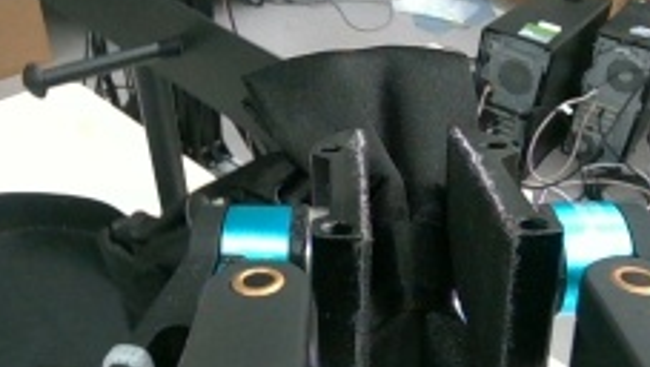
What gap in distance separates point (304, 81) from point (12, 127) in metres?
0.412

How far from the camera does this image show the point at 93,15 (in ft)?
0.651

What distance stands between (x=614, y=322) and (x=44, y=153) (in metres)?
0.456

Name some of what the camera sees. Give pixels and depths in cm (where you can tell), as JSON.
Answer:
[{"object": "fabric", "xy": [382, 104], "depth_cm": 13.8}, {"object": "pegs", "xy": [95, 67]}]

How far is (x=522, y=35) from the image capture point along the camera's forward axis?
1330 millimetres

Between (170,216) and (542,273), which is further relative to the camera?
(170,216)

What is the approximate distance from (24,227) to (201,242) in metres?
0.332

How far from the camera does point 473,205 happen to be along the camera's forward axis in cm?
9.0

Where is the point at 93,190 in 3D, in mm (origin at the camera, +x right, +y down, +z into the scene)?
(-156, 4, 424)

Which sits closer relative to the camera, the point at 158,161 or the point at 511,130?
the point at 158,161

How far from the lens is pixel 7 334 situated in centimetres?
31.6

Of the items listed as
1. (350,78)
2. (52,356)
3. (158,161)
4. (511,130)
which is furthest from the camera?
(511,130)

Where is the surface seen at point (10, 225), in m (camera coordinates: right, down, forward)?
(-0.186, 0.024, 0.373)

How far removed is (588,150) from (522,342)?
1594 millimetres

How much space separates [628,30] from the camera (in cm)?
143.0

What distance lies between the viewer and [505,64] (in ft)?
4.482

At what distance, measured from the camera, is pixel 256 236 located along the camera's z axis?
86mm

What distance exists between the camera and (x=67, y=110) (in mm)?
504
